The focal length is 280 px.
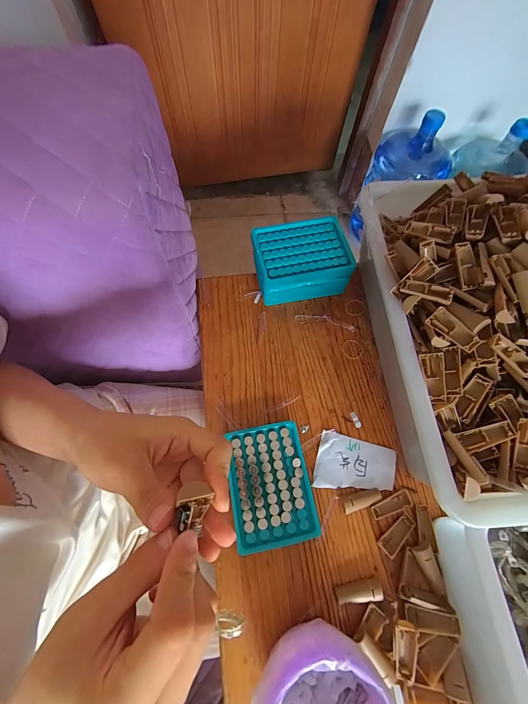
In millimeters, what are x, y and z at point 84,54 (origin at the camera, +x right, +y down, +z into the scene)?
(-171, -284, 271)

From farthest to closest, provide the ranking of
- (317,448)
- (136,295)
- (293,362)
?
1. (293,362)
2. (317,448)
3. (136,295)

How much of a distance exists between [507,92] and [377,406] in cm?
103.9

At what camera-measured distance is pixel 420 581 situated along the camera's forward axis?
0.319 metres

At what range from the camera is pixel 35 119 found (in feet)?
0.769

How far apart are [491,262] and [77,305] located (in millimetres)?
426

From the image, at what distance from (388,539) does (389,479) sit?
0.066 meters

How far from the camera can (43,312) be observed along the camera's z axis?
31.2 centimetres

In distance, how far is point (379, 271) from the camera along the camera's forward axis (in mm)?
344

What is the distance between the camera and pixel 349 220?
1.141m

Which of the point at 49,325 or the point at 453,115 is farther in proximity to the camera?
the point at 453,115

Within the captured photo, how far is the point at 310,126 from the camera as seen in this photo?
1.082 m

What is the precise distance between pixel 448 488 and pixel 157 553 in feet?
0.797

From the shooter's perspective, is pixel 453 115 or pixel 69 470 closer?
pixel 69 470

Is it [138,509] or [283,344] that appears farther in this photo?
[283,344]

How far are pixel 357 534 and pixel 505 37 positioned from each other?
1139 mm

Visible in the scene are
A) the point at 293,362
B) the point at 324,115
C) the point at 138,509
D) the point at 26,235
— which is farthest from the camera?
the point at 324,115

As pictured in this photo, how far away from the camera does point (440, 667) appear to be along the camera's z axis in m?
0.282

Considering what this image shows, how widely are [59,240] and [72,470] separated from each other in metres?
0.242

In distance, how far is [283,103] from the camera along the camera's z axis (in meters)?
0.970

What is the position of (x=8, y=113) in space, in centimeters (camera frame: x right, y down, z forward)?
(-20.9, -19.5, 23.2)

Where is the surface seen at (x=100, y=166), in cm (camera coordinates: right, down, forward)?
(-13.3, -15.0, 23.0)

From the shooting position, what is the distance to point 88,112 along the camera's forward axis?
0.790 ft
